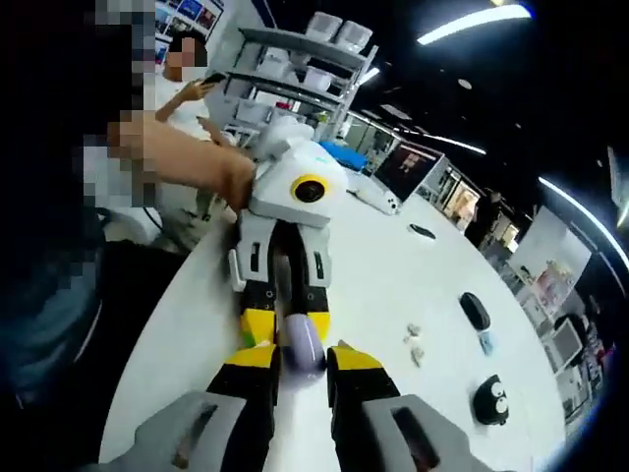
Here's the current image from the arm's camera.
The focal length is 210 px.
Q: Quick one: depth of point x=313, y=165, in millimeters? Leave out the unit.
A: 138
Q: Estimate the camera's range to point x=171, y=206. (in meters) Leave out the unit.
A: 0.628
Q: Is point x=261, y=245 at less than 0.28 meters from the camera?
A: Yes
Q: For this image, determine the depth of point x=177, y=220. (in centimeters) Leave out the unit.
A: 65.6
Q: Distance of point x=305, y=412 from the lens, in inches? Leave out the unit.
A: 4.5
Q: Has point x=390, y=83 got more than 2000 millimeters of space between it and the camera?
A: Yes
